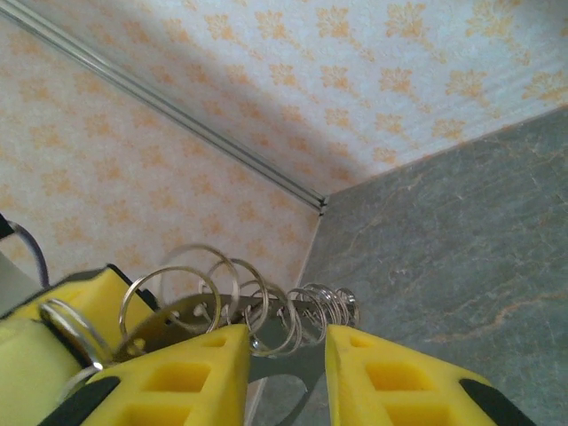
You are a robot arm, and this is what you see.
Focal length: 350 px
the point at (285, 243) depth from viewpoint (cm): 87.2
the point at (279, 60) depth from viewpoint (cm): 56.0
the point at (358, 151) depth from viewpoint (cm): 69.4
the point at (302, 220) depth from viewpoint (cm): 90.5
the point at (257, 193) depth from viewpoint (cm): 85.9
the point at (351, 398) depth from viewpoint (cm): 6.1
